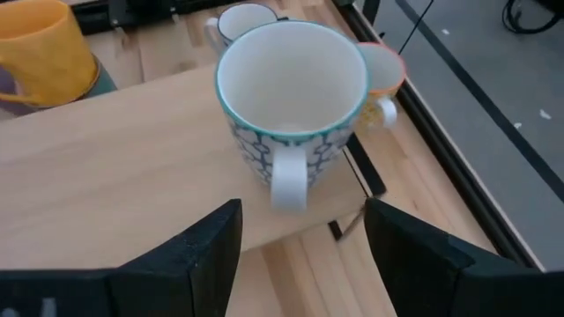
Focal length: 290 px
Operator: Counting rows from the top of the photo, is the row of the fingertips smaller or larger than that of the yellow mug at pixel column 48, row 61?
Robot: larger
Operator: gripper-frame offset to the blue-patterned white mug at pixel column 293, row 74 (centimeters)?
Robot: left: 0.2 cm; up: 4.2 cm; forward: 9.7 cm
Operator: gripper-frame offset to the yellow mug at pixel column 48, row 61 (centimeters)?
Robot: left: 25.1 cm; up: 4.8 cm; forward: 21.4 cm
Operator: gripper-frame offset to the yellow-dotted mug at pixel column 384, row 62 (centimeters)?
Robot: right: 12.8 cm; up: 4.4 cm; forward: 30.7 cm
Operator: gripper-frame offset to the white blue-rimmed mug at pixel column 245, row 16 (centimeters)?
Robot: left: 6.2 cm; up: 10.5 cm; forward: 36.9 cm
